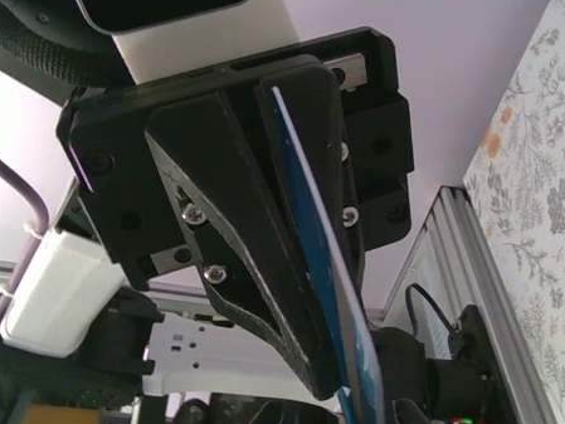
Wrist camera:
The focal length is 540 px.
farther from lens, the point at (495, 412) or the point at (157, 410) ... The point at (157, 410)
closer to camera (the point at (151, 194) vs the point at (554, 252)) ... The point at (151, 194)
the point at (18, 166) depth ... 74.8 cm
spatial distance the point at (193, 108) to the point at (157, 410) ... 102.6 cm
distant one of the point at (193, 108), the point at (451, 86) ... The point at (451, 86)
